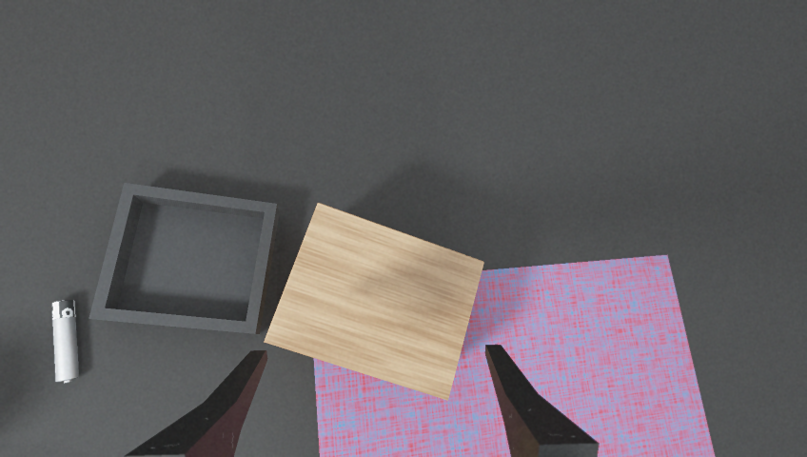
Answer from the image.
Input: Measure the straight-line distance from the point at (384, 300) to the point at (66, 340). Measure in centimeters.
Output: 18.2 cm
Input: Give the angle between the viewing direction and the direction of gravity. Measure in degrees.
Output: 18°
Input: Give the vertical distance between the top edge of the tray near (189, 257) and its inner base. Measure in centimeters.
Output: 1.6 cm
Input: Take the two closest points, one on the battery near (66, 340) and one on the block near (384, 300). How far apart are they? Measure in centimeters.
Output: 10.7 cm
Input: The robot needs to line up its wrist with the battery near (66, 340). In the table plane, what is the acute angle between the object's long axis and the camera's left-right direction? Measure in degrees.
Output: 78°
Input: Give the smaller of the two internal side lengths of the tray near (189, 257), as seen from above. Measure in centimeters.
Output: 6.6 cm
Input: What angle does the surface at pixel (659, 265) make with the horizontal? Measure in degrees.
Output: 0°
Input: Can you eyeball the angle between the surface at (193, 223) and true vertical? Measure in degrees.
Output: 90°
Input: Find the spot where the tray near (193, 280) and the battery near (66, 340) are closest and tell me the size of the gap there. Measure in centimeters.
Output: 1.4 cm
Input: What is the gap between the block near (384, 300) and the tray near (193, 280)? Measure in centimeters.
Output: 1.0 cm
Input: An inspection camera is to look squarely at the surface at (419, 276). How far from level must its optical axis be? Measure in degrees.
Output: 90°
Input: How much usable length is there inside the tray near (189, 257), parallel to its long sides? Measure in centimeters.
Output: 7.5 cm
